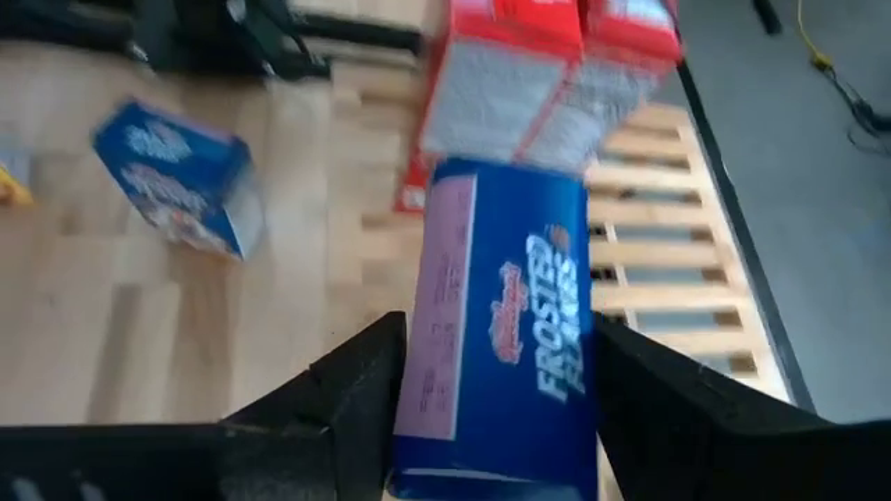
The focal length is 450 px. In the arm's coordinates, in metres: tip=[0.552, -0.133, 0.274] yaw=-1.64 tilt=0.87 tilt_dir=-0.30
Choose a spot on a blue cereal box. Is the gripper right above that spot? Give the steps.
Blue cereal box: pixel (507, 327)
Going straight down, the gripper lands at: (500, 326)
Error right in the image ≈ -0.006 m
Error up in the image ≈ -0.007 m
Image right, in the arm's axes = (cos(yaw), sin(yaw)) = (cos(-1.64), sin(-1.64)) = (-0.069, -0.998)
Image up, in the arm's axes = (-sin(yaw), cos(yaw)) = (0.998, -0.069)
Move = error right * image right + error up * image up = -0.006 * (-0.069, -0.998) + (-0.007) * (0.998, -0.069) = (-0.007, 0.006) m
Target = tip + move = (0.552, -0.133) + (-0.007, 0.006) = (0.545, -0.127) m
Length of the move = sqrt((-0.007)^2 + 0.006^2) = 0.009 m
Lined up (within 0.02 m)? 0.009 < 0.02, so yes
